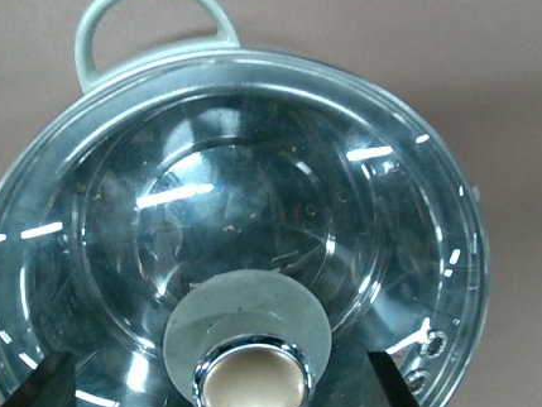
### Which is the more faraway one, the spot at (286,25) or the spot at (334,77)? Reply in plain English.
The farther one is the spot at (286,25).

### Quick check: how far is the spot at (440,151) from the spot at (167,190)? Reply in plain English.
It comes to 0.165 m.

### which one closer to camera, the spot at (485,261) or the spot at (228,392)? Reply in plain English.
The spot at (228,392), it seems.

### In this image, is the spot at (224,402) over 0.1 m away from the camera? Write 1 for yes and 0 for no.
1

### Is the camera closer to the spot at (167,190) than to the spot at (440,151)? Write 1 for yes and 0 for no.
0

